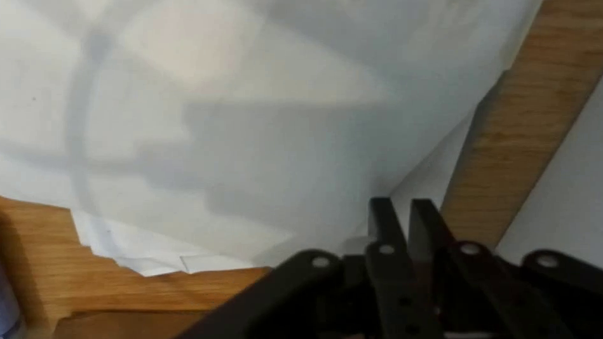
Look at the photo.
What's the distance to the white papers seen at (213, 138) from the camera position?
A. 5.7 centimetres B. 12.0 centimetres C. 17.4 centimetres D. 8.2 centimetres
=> C
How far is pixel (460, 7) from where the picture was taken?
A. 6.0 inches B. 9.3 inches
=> A
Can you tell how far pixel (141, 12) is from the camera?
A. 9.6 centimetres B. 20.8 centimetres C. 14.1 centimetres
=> C
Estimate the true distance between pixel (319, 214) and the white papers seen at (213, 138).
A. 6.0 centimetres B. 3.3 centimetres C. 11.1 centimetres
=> A
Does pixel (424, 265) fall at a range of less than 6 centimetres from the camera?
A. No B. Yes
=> A
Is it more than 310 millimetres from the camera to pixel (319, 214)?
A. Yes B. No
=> B
